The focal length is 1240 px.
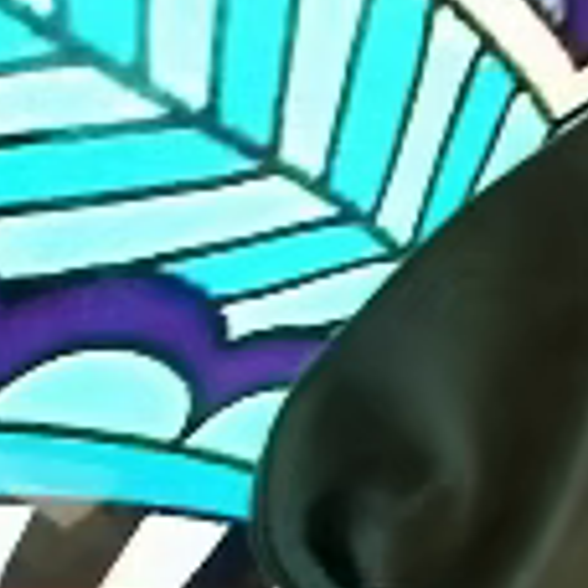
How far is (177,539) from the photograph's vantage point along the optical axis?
16.9cm

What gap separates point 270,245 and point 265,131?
0.02m

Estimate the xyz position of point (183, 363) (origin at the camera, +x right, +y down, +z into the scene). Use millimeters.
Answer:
(-13, 9, 152)

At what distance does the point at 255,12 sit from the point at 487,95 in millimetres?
35

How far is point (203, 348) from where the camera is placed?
0.15 metres

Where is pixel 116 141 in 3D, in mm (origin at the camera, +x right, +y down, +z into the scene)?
(-18, -15, 129)

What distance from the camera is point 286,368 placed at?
0.16 meters

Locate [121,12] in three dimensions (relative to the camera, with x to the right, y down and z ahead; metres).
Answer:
(-0.016, -0.026, 0.120)

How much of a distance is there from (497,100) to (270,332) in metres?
0.04

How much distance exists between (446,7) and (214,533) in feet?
0.26

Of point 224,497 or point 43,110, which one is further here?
point 224,497

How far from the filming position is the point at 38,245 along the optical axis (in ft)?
0.43

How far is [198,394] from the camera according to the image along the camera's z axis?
15.6 centimetres

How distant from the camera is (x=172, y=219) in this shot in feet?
0.45

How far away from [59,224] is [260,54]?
2.7cm

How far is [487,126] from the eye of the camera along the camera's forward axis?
6.02 inches

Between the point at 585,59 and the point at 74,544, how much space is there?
88 millimetres

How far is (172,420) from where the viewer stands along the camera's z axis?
157 mm

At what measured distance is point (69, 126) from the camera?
0.12 m
